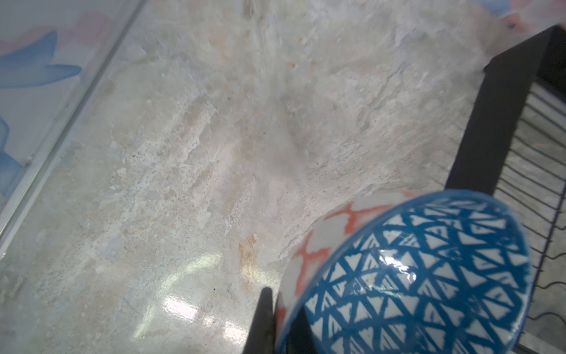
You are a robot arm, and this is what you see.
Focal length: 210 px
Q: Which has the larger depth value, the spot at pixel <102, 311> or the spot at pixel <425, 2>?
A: The spot at pixel <425, 2>.
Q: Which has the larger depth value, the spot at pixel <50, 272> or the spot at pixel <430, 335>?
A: The spot at pixel <50, 272>.
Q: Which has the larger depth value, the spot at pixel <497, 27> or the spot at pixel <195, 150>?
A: The spot at pixel <497, 27>.
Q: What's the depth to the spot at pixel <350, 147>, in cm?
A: About 23.8 centimetres.
